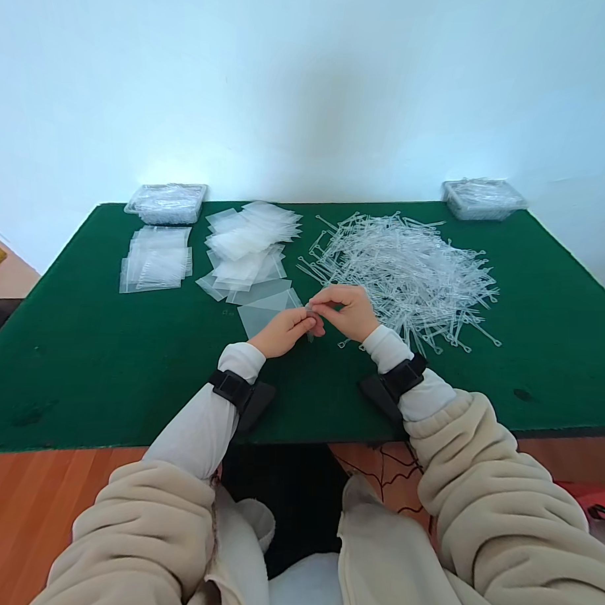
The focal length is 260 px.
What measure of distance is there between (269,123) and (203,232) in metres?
0.362

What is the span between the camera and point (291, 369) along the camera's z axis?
1.752ft

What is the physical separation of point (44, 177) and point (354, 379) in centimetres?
103.3

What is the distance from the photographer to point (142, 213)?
627mm

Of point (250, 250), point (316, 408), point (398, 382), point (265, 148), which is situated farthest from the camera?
point (265, 148)

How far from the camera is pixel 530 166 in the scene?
0.930 meters

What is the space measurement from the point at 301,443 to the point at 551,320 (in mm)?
730

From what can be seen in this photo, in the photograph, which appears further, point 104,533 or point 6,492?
point 6,492

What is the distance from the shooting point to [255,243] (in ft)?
1.866

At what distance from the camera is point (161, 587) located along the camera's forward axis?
213mm

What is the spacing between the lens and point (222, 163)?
2.521 feet

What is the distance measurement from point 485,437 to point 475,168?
2.213ft

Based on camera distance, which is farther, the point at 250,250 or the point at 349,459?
the point at 250,250

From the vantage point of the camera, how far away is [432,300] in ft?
1.669

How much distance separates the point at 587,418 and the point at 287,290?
0.813m

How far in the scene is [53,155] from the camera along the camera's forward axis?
2.373ft

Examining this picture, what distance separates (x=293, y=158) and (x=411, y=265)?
1.512 ft

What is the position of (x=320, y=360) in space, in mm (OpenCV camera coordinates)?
(36, 119, 527)

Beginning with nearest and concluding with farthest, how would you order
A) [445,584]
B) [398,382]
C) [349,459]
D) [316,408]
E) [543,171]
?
1. [445,584]
2. [398,382]
3. [349,459]
4. [316,408]
5. [543,171]

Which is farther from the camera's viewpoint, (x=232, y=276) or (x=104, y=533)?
(x=232, y=276)

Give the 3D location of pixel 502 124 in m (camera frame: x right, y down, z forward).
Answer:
(0.481, -0.428, 0.614)

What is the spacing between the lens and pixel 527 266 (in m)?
0.718

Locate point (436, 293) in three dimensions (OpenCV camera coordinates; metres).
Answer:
(0.271, -0.018, 0.517)
